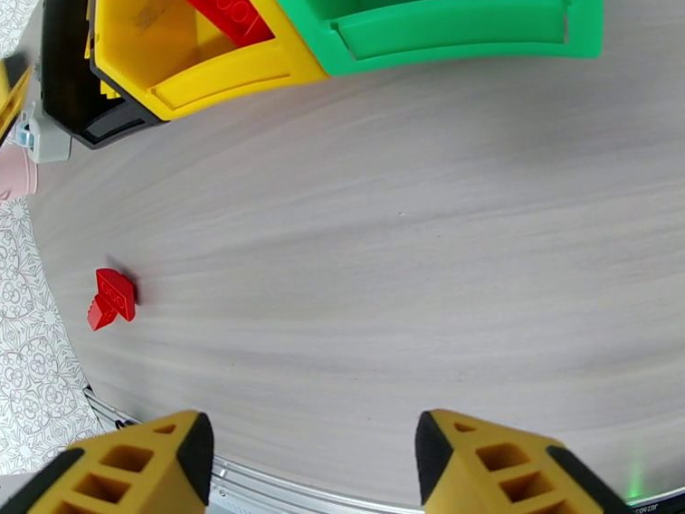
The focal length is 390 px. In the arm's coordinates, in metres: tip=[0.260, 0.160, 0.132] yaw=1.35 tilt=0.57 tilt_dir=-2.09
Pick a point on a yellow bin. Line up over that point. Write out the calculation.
Yellow bin: pixel (158, 51)
Spot straight below the gripper: (450, 275)
Error right in the picture ≈ -0.168 m
Error up in the picture ≈ 0.126 m
Picture right, in the arm's axes = (cos(yaw), sin(yaw)) = (cos(1.35), sin(1.35)) = (0.219, 0.976)
Picture up, in the arm's axes = (-sin(yaw), cos(yaw)) = (-0.976, 0.219)
Move = error right * picture right + error up * picture up = -0.168 * (0.219, 0.976) + 0.126 * (-0.976, 0.219) = (-0.160, -0.136) m
New position = tip + move = (0.260, 0.160) + (-0.160, -0.136) = (0.100, 0.024) m
Length of the move = sqrt((-0.160)^2 + (-0.136)^2) = 0.210 m
Lined up already (within 0.02 m)? 0.210 >= 0.02, so no
